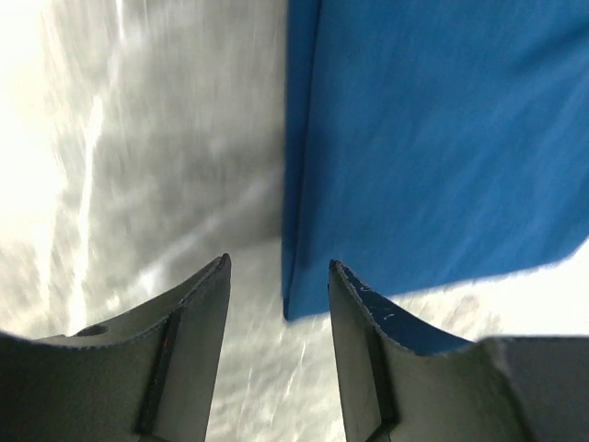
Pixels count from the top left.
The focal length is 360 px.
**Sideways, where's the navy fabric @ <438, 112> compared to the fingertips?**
right: 7.1 cm

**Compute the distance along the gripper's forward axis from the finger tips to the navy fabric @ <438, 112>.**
roughly 6.2 cm

